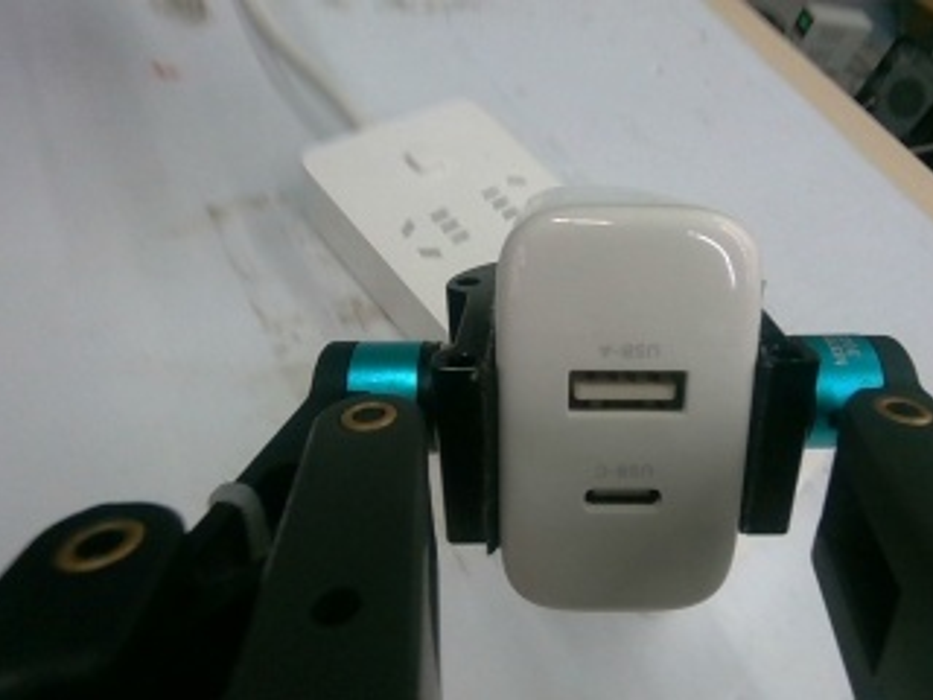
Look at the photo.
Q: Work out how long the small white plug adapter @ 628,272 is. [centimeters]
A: 5.9 centimetres
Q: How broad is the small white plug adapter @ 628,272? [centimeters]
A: 3.4 centimetres
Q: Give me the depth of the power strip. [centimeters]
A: 25.2 centimetres
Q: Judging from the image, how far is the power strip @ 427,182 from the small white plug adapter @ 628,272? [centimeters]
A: 18.7 centimetres
